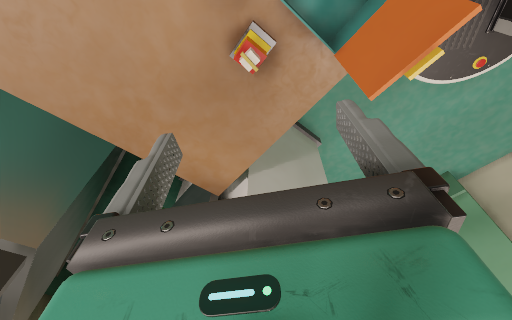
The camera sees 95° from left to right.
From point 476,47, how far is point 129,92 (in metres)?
1.227

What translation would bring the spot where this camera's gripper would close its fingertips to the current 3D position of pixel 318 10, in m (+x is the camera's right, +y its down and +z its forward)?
(0.120, -0.263, 0.285)

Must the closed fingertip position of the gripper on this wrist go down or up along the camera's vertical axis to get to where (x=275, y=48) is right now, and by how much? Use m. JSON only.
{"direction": "up", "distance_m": 0.214}

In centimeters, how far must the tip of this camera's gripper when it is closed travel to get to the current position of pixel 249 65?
32.5

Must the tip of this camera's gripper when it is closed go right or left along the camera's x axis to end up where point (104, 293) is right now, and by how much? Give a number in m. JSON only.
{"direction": "left", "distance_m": 0.038}

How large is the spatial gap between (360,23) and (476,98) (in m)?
1.397

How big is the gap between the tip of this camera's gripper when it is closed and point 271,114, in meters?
0.448

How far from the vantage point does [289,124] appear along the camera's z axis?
0.618m

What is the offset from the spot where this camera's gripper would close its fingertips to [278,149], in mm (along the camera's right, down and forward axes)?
(105, -28, 924)

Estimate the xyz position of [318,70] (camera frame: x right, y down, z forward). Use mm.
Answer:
(139, -199, 526)

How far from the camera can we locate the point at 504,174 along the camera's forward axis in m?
1.542

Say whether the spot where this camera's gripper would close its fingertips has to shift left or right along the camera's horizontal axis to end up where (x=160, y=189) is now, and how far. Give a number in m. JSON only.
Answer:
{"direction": "left", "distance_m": 0.053}

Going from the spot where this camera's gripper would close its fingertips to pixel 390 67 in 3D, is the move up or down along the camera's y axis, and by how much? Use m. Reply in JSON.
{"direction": "up", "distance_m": 0.107}

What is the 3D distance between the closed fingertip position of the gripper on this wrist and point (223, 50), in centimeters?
40.5

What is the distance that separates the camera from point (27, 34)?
48.7cm

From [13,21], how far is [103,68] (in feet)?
0.556

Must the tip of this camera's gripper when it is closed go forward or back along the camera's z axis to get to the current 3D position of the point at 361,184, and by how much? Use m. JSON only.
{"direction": "back", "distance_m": 0.089}

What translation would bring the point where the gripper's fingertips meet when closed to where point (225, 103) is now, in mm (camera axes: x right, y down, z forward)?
(-74, -118, 418)

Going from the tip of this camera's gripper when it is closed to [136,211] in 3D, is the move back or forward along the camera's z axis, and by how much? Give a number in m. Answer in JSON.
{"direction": "back", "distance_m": 0.053}

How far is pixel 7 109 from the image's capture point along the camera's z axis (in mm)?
835
